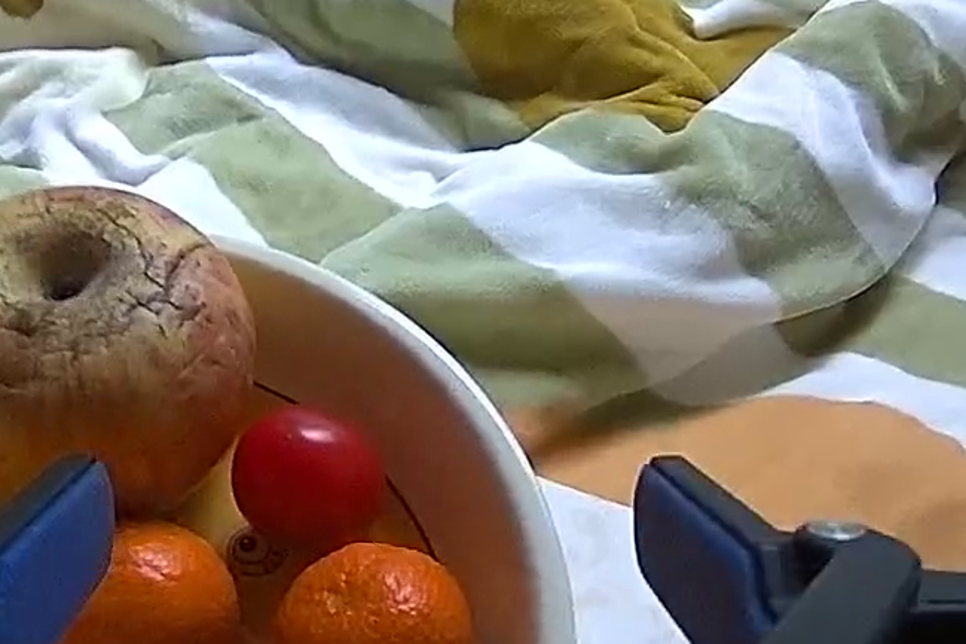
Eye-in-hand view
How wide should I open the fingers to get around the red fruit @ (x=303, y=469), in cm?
Around 3.0 centimeters

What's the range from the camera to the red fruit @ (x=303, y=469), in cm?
Around 20.7 centimeters

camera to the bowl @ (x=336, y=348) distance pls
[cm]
Around 23.5 centimeters

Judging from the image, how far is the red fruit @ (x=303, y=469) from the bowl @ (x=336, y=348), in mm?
Around 35 millimeters

